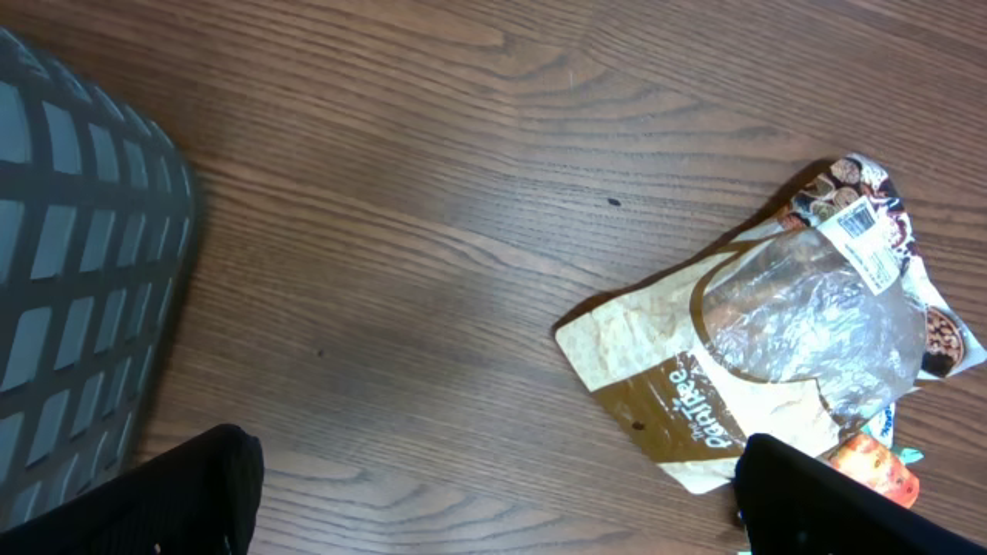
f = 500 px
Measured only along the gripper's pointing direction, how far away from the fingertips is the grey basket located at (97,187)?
Around 10.6 cm.
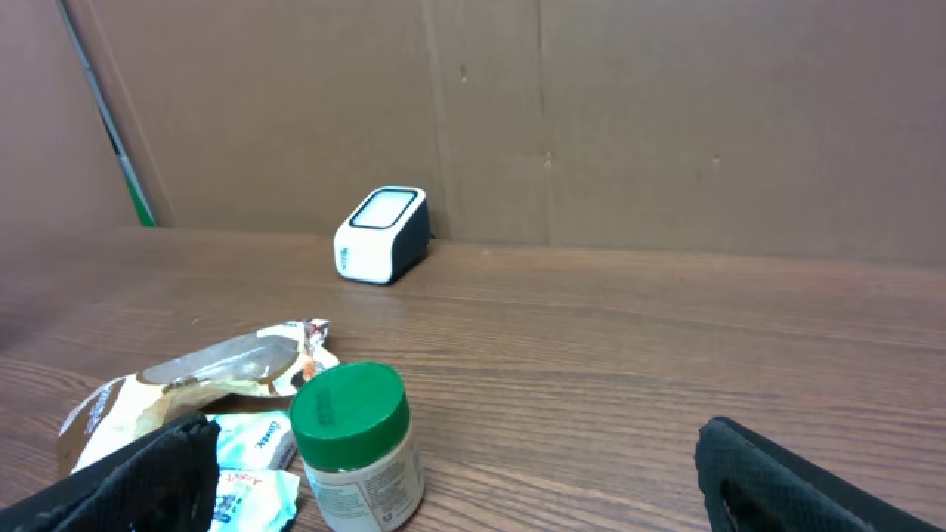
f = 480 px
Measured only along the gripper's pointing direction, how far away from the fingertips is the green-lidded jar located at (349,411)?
Around 13.4 cm.
